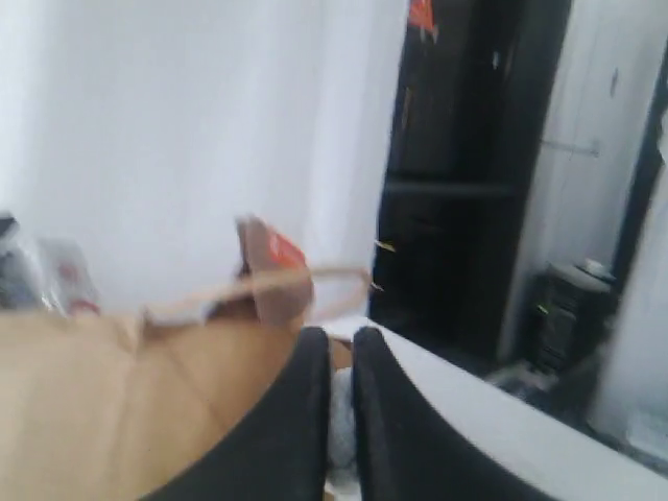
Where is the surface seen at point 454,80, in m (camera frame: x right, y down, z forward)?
(0.488, -0.591, 2.074)

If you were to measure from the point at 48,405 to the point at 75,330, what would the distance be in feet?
0.098

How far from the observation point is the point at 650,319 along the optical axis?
1851 mm

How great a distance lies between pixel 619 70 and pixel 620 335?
1.153 m

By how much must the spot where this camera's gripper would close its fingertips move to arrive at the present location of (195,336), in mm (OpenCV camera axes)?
(-59, 14, 97)

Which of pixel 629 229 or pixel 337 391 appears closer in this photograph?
pixel 337 391

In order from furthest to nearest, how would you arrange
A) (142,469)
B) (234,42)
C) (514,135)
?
(514,135), (234,42), (142,469)

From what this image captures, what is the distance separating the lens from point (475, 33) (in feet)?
6.978

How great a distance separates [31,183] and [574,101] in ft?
6.883

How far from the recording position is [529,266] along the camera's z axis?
7.568 ft

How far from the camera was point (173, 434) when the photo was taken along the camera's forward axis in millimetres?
198

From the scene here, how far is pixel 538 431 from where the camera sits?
674mm

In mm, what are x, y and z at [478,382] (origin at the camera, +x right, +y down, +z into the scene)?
(221, 235, 785)

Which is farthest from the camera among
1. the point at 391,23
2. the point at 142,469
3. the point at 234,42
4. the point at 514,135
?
the point at 514,135

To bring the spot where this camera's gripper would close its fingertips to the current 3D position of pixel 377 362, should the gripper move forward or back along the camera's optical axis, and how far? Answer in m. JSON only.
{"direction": "back", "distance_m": 0.023}

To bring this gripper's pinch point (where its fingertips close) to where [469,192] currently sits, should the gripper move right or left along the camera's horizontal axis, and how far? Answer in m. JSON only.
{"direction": "right", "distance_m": 0.561}

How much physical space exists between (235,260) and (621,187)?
2304mm

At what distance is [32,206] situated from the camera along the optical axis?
626 mm

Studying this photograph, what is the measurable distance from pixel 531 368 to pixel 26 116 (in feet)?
8.106

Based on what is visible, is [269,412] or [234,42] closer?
[269,412]

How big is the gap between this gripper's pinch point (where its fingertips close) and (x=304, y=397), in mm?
36

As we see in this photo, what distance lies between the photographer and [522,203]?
217.9 centimetres

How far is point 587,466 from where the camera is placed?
61.8 centimetres

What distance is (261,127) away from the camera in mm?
797

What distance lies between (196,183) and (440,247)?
164.8 centimetres

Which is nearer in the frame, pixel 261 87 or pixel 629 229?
pixel 261 87

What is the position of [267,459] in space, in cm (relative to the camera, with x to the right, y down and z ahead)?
(-0.9, 3.0, 6.8)
